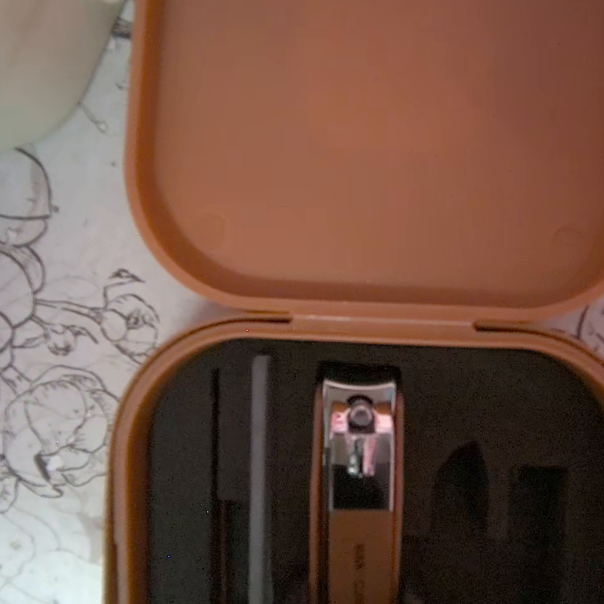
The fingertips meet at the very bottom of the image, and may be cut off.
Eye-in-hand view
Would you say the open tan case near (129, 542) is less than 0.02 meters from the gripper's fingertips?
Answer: no
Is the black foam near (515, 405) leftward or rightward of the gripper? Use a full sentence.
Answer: Measured against the claw, the black foam near (515, 405) lies right.
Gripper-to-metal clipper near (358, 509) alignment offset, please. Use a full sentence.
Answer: Pointing the fingers straight at the metal clipper near (358, 509) calls for a shift of 0.000 meters to the left and 0.026 meters up.
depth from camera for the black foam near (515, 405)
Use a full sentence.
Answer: The camera sees the black foam near (515, 405) at a depth of 0.090 meters.
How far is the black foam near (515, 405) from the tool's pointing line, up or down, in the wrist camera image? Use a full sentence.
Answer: Viewed through the wrist-mounted camera, the black foam near (515, 405) is displaced vertically from the gripper's boresight by 0.039 meters up.
